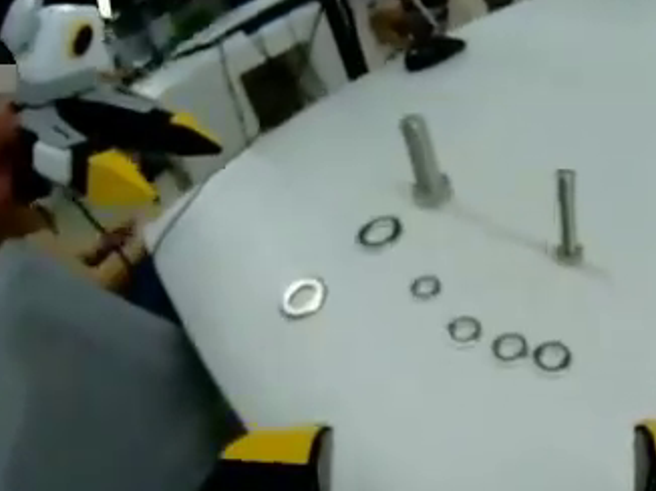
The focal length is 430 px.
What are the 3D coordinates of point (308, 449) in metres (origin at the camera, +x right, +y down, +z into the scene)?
(-0.007, 0.048, 0.094)

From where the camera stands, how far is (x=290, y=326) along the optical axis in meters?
0.283

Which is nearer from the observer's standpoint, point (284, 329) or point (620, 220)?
point (620, 220)

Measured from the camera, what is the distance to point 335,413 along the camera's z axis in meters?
0.218

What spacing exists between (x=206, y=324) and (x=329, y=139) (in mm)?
267

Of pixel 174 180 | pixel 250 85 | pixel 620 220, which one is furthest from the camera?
pixel 174 180

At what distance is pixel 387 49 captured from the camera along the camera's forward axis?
2296 mm

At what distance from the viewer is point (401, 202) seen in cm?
33.5

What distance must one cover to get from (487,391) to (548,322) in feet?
0.165

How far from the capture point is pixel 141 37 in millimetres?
3840

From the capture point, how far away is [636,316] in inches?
6.77

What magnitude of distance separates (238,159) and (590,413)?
1.691 feet

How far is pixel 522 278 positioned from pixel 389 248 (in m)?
0.101

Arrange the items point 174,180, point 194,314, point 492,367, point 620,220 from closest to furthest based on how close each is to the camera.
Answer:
point 492,367 < point 620,220 < point 194,314 < point 174,180

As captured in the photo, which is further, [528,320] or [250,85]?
[250,85]

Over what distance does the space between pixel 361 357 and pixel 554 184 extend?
185 mm

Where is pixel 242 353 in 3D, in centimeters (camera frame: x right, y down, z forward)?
(-6.2, 7.2, 28.6)

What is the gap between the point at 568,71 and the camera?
0.413 m

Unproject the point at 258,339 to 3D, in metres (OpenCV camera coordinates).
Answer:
(-0.050, 0.063, 0.289)

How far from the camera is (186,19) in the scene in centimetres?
387.0

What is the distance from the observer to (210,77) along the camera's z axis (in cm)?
196.5

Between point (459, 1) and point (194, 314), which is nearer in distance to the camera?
point (194, 314)

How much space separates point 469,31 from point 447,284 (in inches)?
24.29
